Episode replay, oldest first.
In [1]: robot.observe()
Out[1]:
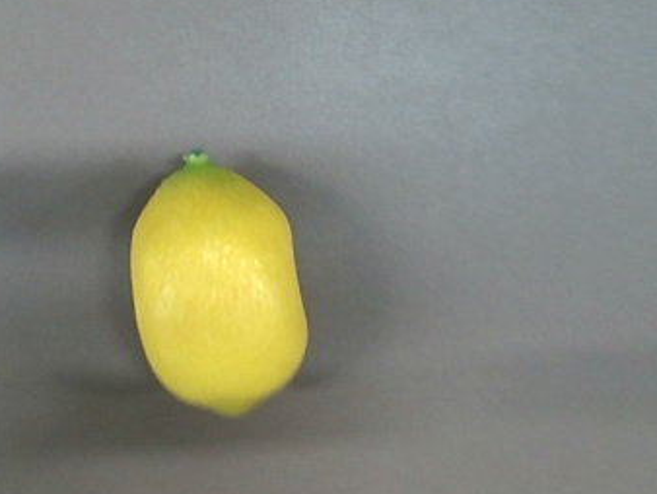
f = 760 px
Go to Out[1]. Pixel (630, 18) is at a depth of 294 millimeters.
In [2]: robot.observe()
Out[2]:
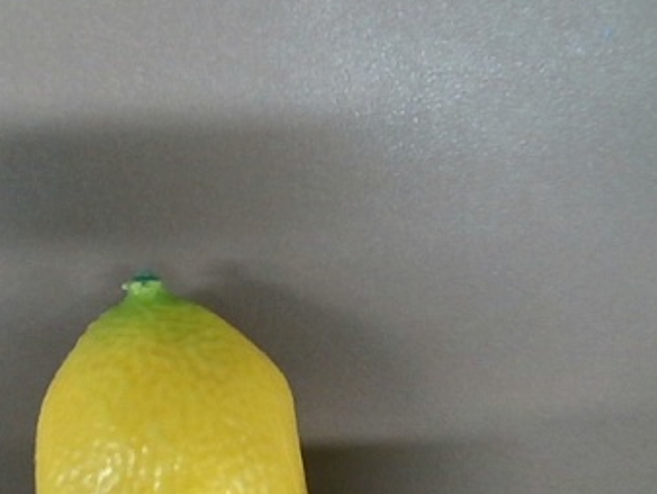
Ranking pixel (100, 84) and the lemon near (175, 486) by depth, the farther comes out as pixel (100, 84).
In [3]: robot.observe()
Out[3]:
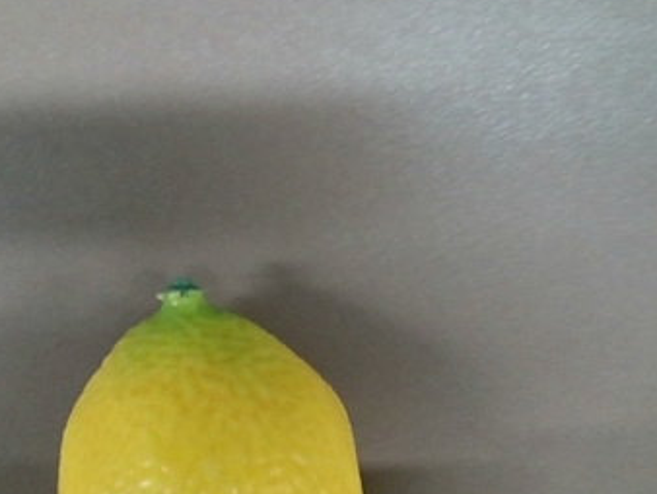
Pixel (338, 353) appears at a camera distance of 174 millimeters.
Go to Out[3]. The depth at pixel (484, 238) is 170 millimeters.
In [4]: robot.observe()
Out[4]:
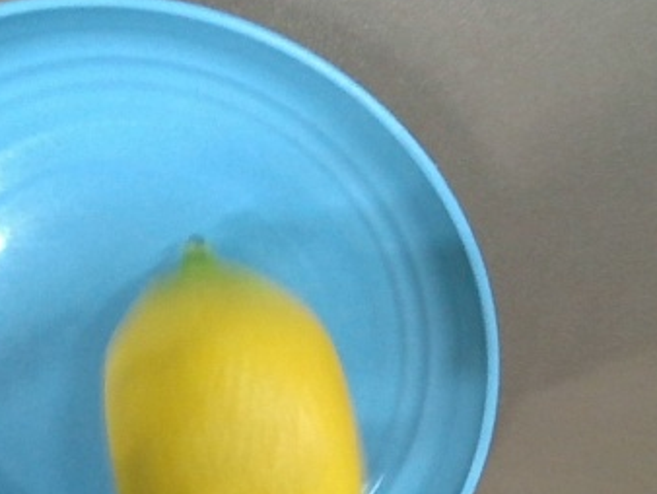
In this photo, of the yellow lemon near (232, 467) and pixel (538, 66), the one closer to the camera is the yellow lemon near (232, 467).
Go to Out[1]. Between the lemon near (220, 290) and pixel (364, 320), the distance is 82 millimeters.
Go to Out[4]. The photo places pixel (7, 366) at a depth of 215 millimeters.
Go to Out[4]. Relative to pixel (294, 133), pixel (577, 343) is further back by 36 millimeters.
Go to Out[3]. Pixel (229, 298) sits 171 millimeters from the camera.
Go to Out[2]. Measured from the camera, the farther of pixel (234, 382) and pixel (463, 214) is pixel (463, 214).
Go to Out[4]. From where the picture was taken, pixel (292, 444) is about 180 millimeters away.
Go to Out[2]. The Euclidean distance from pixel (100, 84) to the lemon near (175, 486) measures 100 millimeters.
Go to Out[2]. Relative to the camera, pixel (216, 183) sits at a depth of 190 millimeters.
